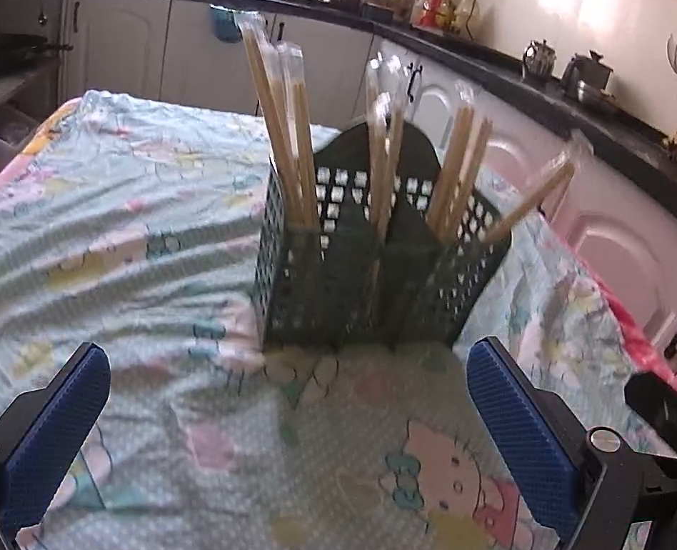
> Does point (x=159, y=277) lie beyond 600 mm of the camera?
No.
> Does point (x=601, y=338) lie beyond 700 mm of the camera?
No.
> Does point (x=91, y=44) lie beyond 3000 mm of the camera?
No.
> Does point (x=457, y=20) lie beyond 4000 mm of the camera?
No.
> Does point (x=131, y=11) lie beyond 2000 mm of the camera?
No.
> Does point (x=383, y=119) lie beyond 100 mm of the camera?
Yes.
